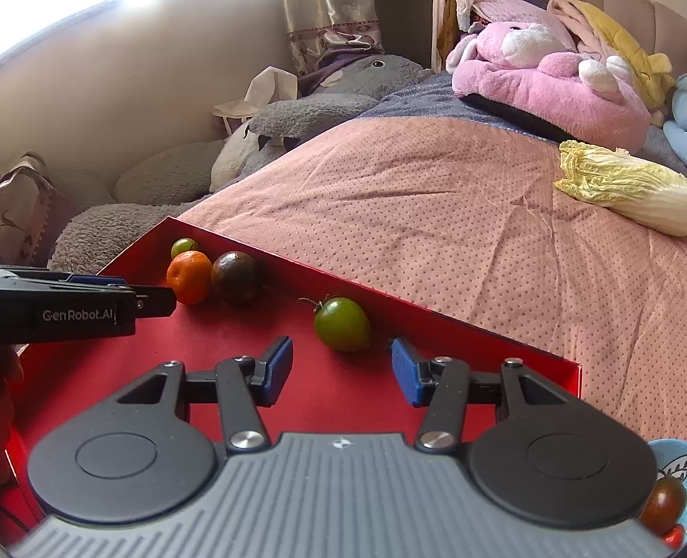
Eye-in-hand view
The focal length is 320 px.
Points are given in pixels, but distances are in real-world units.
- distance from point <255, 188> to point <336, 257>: 142 millimeters
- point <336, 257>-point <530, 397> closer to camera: point <530, 397>
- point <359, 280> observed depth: 235 millimeters
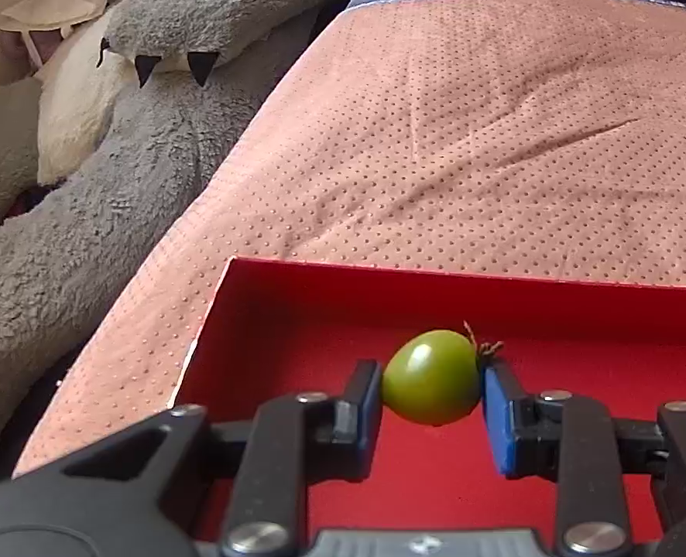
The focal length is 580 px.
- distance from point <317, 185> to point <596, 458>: 244 millimeters
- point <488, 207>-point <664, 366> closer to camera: point <664, 366>
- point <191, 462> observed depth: 91 millimeters
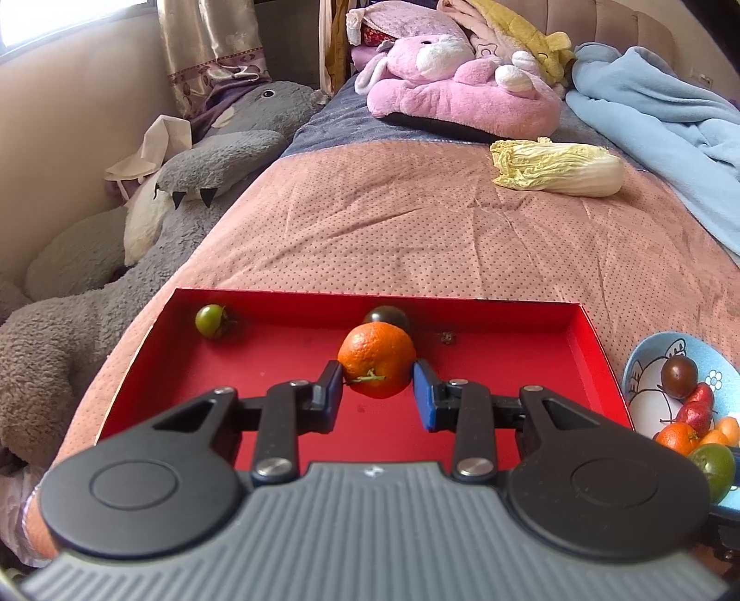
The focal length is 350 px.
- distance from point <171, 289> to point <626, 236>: 542 millimeters
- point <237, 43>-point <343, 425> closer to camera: point <343, 425>
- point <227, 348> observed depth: 245 millimeters
